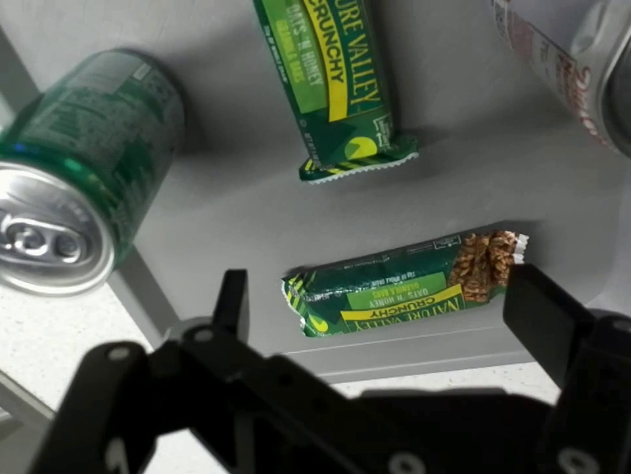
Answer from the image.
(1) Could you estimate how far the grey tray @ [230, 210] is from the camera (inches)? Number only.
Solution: 10.5
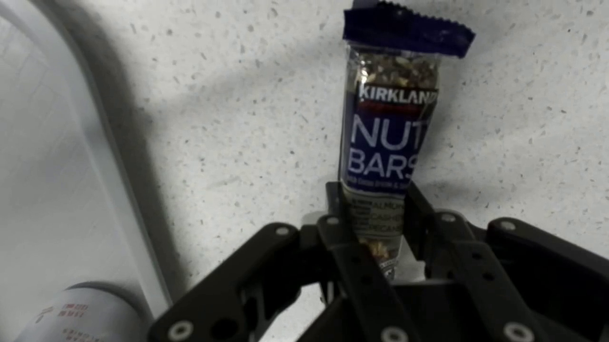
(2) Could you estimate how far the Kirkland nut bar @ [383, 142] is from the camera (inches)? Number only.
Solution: 5.2
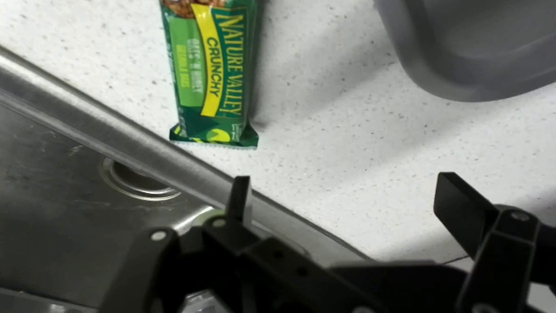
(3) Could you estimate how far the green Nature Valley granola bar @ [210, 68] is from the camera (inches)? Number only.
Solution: 6.7
